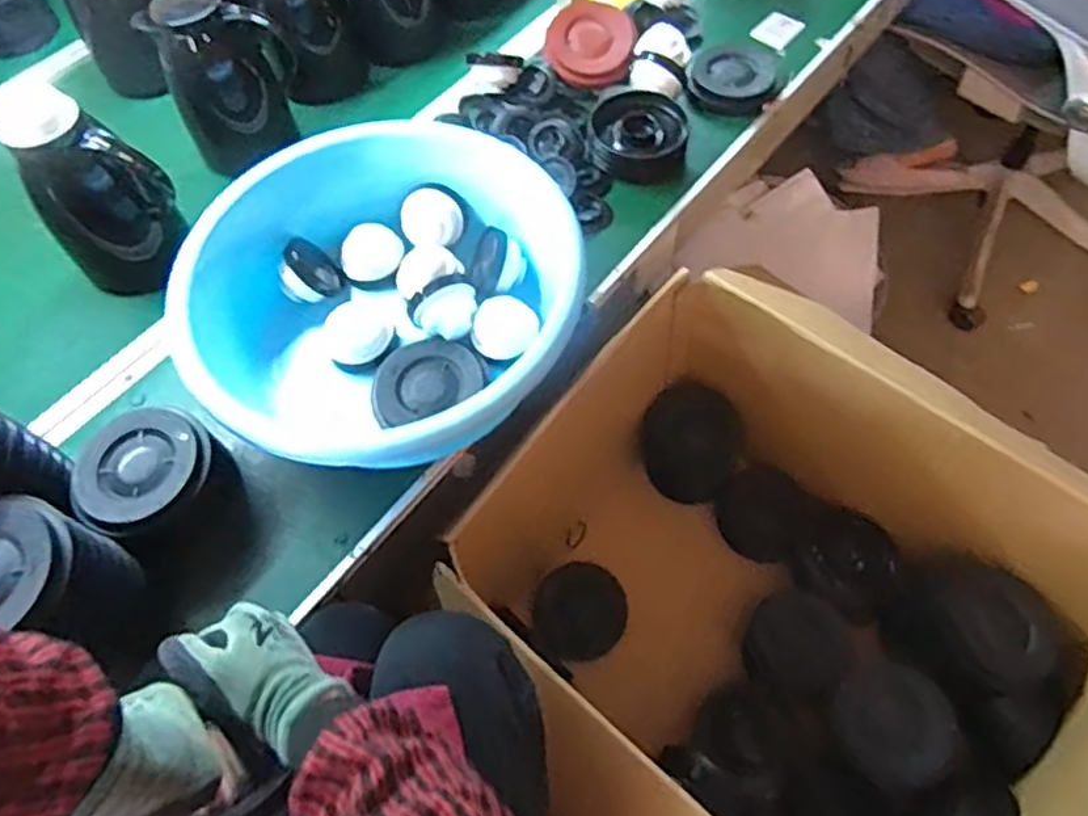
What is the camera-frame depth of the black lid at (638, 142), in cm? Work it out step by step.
Edge pixels: (586, 136), (689, 136)
Actual span across the line of sight ≈ 13.1 cm
Apparent span = 689 − 586 = 103 px
Focal length ≈ 770 px
Distance = focal length × actual span / apparent span = 770 × 13.1 / 103 = 97.9 cm
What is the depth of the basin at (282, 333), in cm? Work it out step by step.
Edge pixels: (163, 298), (585, 298)
Actual span across the line of sight ≈ 44.8 cm
Apparent span = 585 − 163 = 422 px
Distance = focal length × actual span / apparent span = 770 × 44.8 / 422 = 81.7 cm
